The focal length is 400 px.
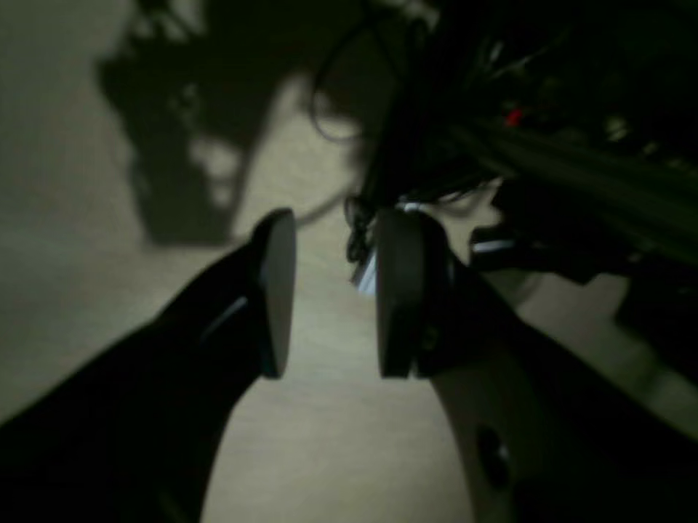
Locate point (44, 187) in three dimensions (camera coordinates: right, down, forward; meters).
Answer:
(-0.140, -0.034, 0.180)

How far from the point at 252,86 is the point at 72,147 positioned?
85mm

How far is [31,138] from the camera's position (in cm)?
17.1

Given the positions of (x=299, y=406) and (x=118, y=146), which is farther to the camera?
(x=299, y=406)

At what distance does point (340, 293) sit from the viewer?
0.227 m

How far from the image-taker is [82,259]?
0.197m

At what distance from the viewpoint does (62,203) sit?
18.4 centimetres

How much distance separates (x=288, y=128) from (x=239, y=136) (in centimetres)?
2.3

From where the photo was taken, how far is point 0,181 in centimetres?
17.7

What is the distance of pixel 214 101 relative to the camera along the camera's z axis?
175 millimetres

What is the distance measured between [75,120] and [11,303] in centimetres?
10.5

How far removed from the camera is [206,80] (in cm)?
17.1

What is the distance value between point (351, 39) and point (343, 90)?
21 mm

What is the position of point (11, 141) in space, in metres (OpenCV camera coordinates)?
(-0.148, -0.053, 0.170)

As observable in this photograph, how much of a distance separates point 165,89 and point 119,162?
1.58 inches

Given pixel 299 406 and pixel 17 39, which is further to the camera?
pixel 299 406

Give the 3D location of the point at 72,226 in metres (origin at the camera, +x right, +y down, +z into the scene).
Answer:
(-0.134, -0.017, 0.190)

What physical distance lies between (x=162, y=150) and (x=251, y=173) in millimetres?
41

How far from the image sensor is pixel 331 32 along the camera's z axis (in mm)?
169

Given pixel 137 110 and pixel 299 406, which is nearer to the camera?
pixel 137 110

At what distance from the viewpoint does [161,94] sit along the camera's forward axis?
6.74 inches
